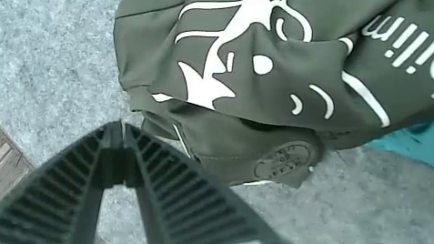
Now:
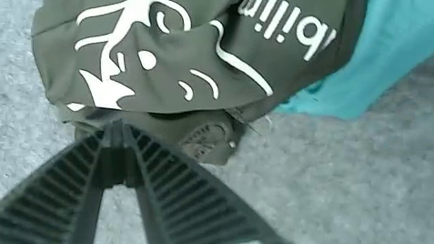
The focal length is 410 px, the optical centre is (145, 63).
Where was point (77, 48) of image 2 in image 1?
[178, 39]
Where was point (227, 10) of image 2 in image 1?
[357, 29]
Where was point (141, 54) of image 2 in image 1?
[256, 57]
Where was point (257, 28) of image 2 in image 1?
[388, 54]
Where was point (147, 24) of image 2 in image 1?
[268, 27]
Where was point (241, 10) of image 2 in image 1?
[366, 32]
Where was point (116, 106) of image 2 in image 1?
[211, 105]
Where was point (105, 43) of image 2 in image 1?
[216, 38]
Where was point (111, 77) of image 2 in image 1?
[213, 75]
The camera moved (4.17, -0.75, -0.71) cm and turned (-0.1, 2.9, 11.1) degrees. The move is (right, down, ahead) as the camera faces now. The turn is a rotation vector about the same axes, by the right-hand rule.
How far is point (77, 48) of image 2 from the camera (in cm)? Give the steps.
In image 1: (178, 39)
Lens distortion: small
With the camera's turn undone = (178, 39) rotated by (0.1, -2.9, -11.1) degrees = (152, 34)
Shift in x = 152 - 77 = 75 px
Pixels from centre = 152 - 145 = 7 px
Depth = (focal length · move right - pixels from centre · move ahead) / shift = (410 · 4.17 - 7 · (-0.71)) / 75 = (1709.7 - (-4.97)) / 75 = 1714.67 / 75 = 22.9 cm
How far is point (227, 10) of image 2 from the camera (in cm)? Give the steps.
In image 1: (357, 29)
Lens distortion: small
With the camera's turn undone = (357, 29) rotated by (0.1, -2.9, -11.1) degrees = (321, -8)
Shift in x = 321 - 227 = 94 px
Pixels from centre = 321 - 145 = 176 px
Depth = (focal length · move right - pixels from centre · move ahead) / shift = (410 · 4.17 - 176 · (-0.71)) / 94 = (1709.7 - (-124.96)) / 94 = 1834.66 / 94 = 19.5 cm
